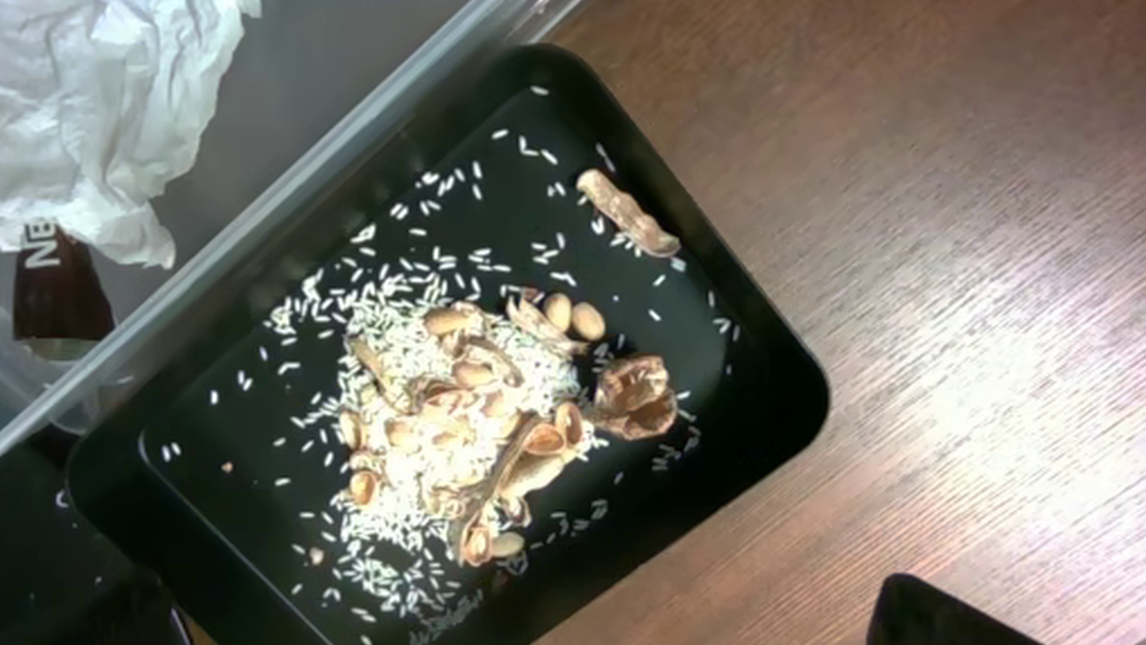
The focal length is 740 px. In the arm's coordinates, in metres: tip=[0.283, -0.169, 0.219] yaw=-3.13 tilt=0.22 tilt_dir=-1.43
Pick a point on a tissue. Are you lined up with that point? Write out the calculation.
Tissue: at (41, 41)
Going straight down, the gripper lands at: (532, 312)
Gap right in the picture ~ -0.162 m
Gap up in the picture ~ 0.099 m
Picture right, in the arm's axes = (cos(yaw), sin(yaw)) = (cos(-3.13), sin(-3.13)) = (-1.000, -0.012)
Picture up, in the arm's axes = (-sin(yaw), cos(yaw)) = (0.012, -1.000)
Move = gap right * picture right + gap up * picture up = -0.162 * (-1.000, -0.012) + 0.099 * (0.012, -1.000) = (0.163, -0.097) m
Goal = tip + move = (0.283, -0.169) + (0.163, -0.097) = (0.446, -0.266) m
Length of the move = sqrt(0.163**2 + (-0.097)**2) = 0.190 m
Lined up (within 0.02 m)? 0.190 >= 0.02, so no
